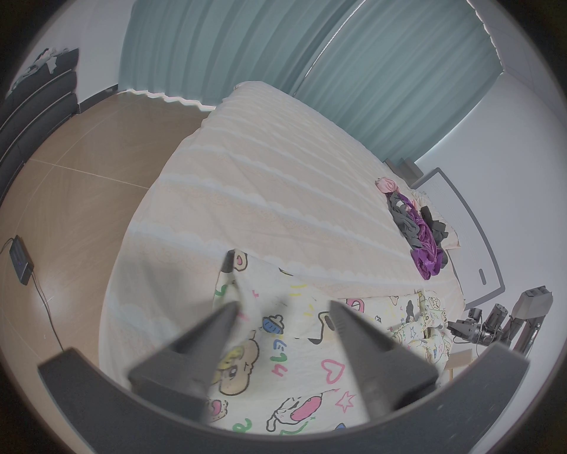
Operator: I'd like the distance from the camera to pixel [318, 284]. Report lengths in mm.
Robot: Depth: 170 millimeters.
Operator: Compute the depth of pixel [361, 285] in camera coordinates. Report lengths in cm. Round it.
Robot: Approximately 21 centimeters.
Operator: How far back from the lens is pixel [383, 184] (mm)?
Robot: Estimated at 538 millimeters.
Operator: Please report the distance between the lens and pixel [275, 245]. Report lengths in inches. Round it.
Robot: I'd say 7 inches.
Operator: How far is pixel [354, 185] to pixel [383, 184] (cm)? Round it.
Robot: Approximately 25 centimeters.
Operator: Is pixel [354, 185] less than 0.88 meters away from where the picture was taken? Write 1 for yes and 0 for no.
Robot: 1
